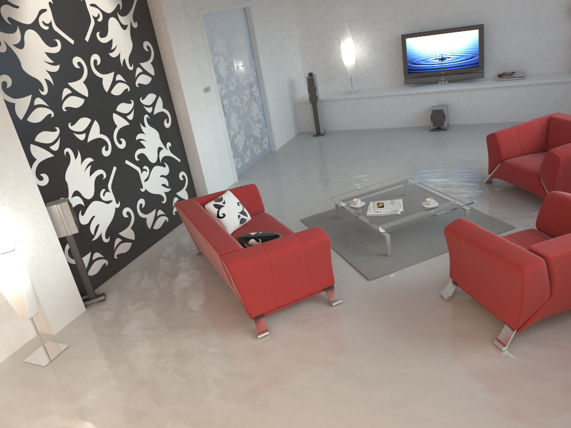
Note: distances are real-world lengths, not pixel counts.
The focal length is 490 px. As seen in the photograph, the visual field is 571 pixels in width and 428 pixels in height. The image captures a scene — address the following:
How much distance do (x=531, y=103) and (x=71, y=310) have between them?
291 inches

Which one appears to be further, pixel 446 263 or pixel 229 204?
pixel 229 204

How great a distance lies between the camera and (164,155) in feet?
20.5

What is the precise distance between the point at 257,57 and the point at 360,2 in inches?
90.1

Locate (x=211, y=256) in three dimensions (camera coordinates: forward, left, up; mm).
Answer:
(4516, 675, -384)

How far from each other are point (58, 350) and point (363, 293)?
275 cm

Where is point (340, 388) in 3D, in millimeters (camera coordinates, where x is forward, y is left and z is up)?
(3415, -379, -1204)

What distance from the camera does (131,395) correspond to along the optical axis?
3691 millimetres

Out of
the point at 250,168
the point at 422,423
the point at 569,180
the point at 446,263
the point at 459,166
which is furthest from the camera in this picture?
the point at 250,168

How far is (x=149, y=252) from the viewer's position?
19.5ft

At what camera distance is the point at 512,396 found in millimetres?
3108

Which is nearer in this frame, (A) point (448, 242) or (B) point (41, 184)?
(A) point (448, 242)

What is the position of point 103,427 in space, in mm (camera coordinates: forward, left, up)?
(3442, 1263, -1488)

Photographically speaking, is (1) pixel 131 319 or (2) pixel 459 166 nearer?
(1) pixel 131 319

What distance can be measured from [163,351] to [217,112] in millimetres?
4147

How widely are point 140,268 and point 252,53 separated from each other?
14.6 feet

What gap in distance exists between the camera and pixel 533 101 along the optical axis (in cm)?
801

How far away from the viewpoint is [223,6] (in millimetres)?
7323

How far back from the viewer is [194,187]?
6.84 meters

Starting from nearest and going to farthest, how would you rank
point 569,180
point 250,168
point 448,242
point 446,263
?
1. point 448,242
2. point 446,263
3. point 569,180
4. point 250,168

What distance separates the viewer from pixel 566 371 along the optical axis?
3.22 meters

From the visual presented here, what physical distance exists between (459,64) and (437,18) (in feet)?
2.99

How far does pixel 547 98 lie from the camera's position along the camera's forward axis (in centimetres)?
791
